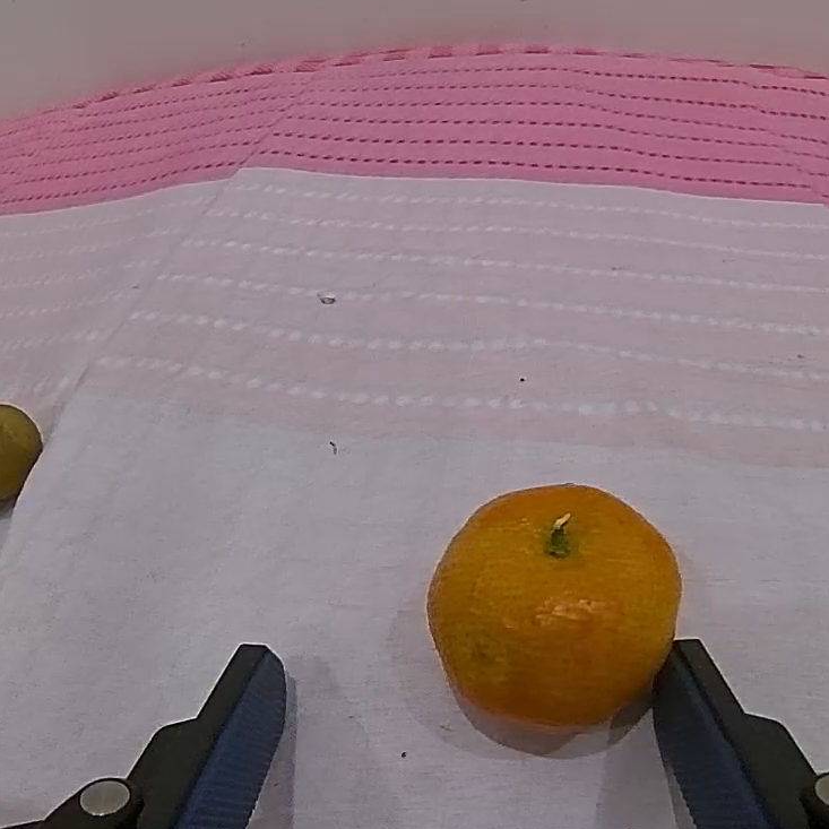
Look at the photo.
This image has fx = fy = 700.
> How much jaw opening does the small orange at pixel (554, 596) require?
3.9 centimetres.
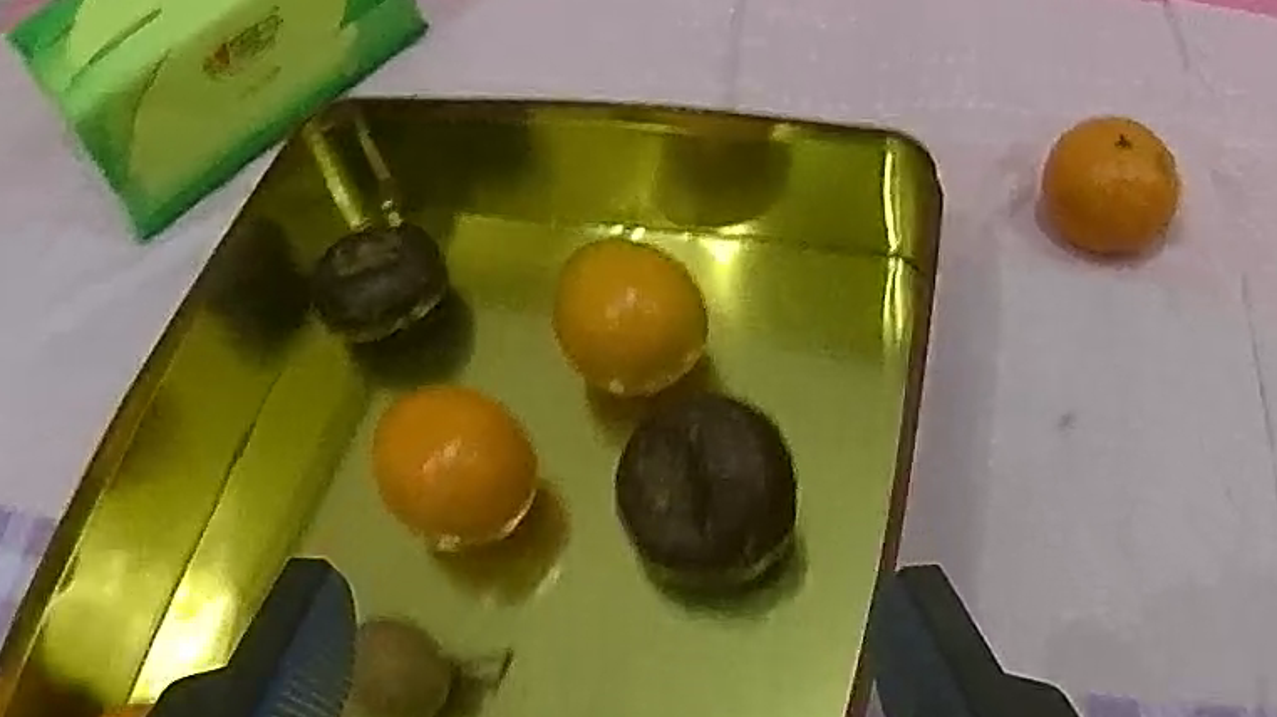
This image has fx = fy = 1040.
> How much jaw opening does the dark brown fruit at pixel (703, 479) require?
3.9 centimetres.
